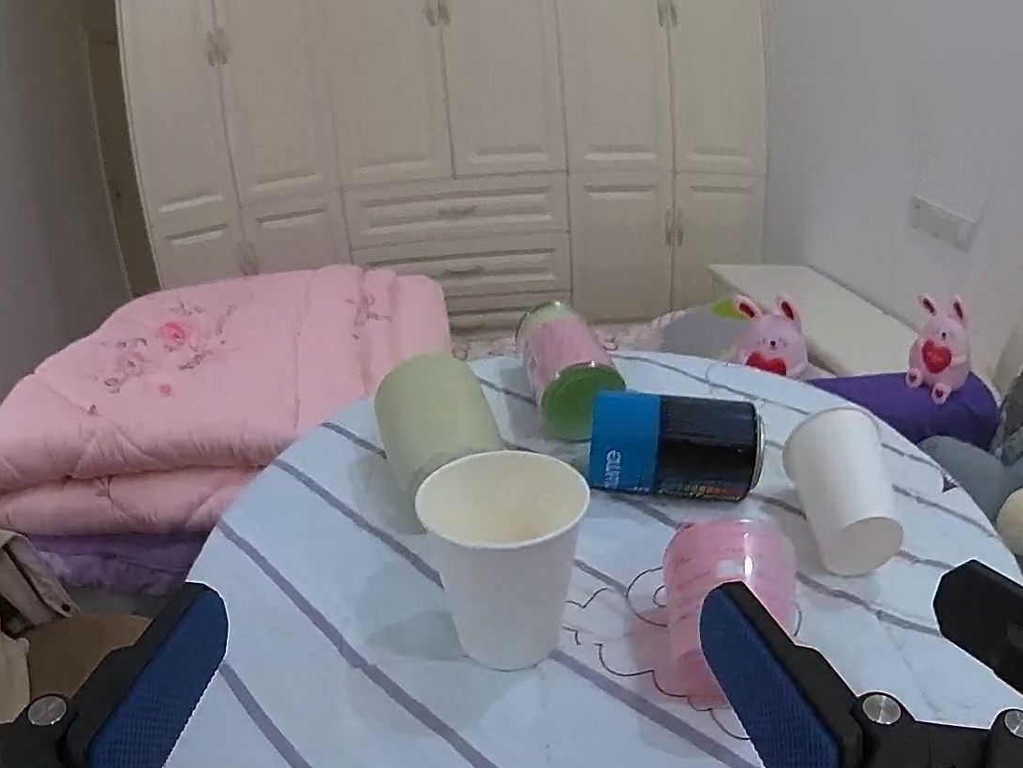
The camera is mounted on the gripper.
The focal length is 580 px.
**Question:** If a printer prints this photo starting from its top edge, which of the pink translucent cup near (705, 565) or the pink-green jar near (567, 362) gets printed first?
**Answer:** The pink-green jar.

**Question:** A robot reported the pale green cup near (436, 428) as the more distant object compared with the pink translucent cup near (705, 565). Was that report accurate?
**Answer:** Yes.

**Question:** Which way should the pink translucent cup near (705, 565) slide to get farther from the centre of the photo, left or right?
**Answer:** Right.

**Question:** If something struck the pink translucent cup near (705, 565) on its right as seen in the photo, would the pink translucent cup near (705, 565) move toward the edge or the middle of the frame?
**Answer:** The middle.

**Question:** A time-of-flight sensor at the camera times light round trips. Which gives the shorter round trip: the pale green cup near (436, 428) or the white paper cup near (508, 554)?
**Answer:** The white paper cup.

**Question:** In this photo, which way should my eyes move to go from the blue-black can near (674, 447) to the white paper cup near (508, 554), left or right?
**Answer:** Left.

